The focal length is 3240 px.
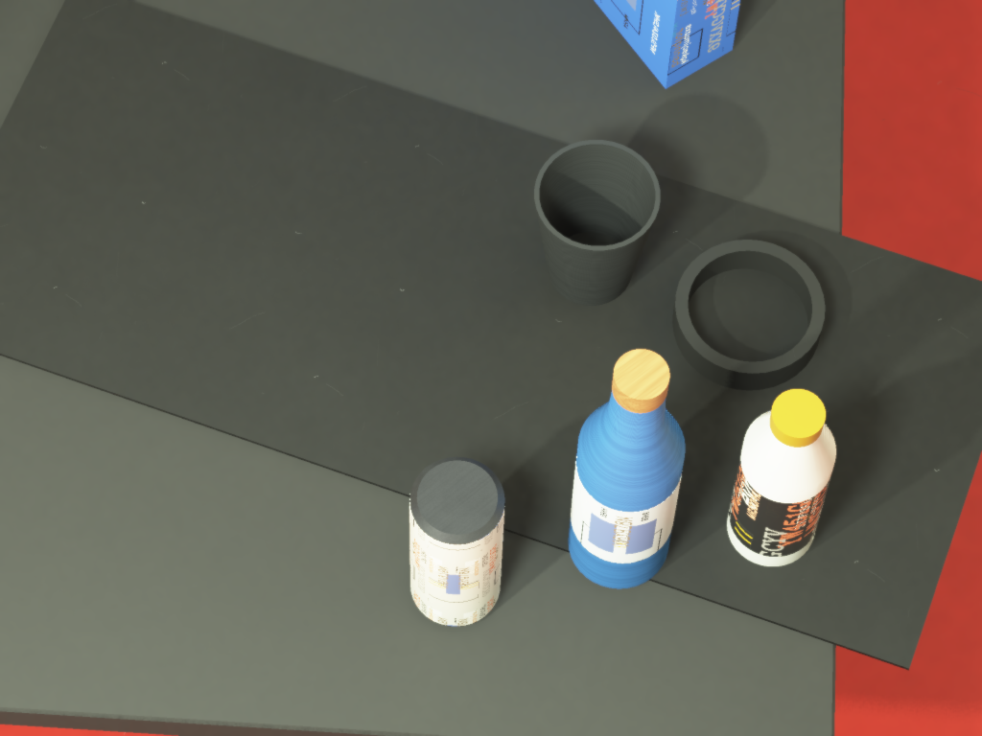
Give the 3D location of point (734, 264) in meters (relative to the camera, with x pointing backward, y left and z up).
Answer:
(-2.004, -0.150, 0.064)

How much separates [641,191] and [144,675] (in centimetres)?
41.4

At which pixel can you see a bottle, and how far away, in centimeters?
(627, 477), 178.2 centimeters

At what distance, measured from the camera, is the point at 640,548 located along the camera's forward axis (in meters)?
1.864

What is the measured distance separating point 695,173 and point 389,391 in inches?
9.68

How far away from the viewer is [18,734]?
2519mm

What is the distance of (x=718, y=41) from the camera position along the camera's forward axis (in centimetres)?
205.9

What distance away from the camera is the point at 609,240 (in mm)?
2013

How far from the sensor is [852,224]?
2728mm

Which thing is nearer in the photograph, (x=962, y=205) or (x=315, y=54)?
(x=315, y=54)

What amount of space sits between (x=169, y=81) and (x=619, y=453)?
46.1cm

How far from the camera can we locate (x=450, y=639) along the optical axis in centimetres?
190.3

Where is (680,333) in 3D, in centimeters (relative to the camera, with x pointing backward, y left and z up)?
(-196.9, -11.5, 2.1)

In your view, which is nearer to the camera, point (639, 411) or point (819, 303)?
point (639, 411)

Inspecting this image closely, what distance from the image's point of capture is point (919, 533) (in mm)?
1935

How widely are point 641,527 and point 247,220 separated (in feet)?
1.152

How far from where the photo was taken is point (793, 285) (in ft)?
6.563

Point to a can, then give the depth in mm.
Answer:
(455,540), 1789 mm

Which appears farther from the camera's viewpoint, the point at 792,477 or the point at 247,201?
the point at 247,201
